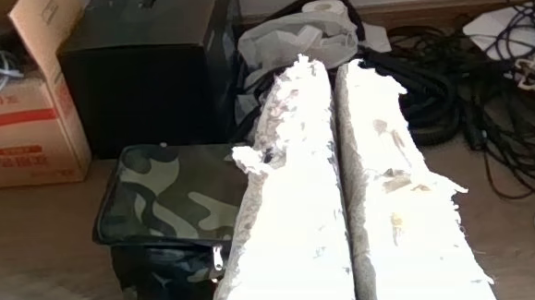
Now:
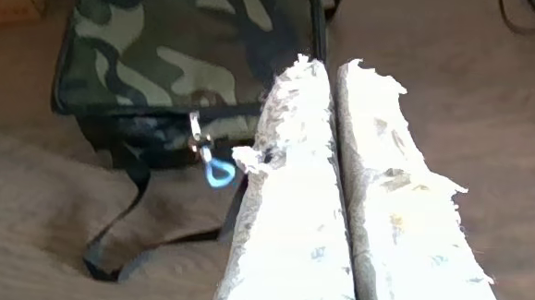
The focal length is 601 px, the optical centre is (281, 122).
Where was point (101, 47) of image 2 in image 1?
[140, 190]
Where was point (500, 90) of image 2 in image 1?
[492, 247]
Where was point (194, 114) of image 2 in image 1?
[217, 247]
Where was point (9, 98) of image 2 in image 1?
[46, 246]
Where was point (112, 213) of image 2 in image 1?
out of view
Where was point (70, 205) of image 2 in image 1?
out of view
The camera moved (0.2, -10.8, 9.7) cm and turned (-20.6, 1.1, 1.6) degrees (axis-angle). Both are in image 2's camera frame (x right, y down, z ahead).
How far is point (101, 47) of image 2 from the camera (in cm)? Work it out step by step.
In image 1: (140, 190)
Lens distortion: small
Without the rotation = (140, 190) rotated by (20.6, -1.1, -1.6) degrees = (123, -25)
Parallax in y = -25 - 47 = -72 px
Pixels from centre = -25 - 122 = -147 px
Depth = (focal length * move down - pixels from centre * move ahead) / parallax = (601 * (-10.8) - (-147) * 9.7) / (-72) = (-6490.8 - (-1425.9)) / (-72) = -5064.9 / (-72) = 70.3 cm
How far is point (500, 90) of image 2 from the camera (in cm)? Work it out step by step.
In image 1: (492, 247)
Lens distortion: small
Without the rotation = (492, 247) rotated by (20.6, -1.1, -1.6) degrees = (478, 23)
Parallax in y = 23 - 90 = -67 px
Pixels from centre = 23 - 122 = -99 px
Depth = (focal length * move down - pixels from centre * move ahead) / parallax = (601 * (-10.8) - (-99) * 9.7) / (-67) = (-6490.8 - (-960.3)) / (-67) = -5530.5 / (-67) = 82.5 cm
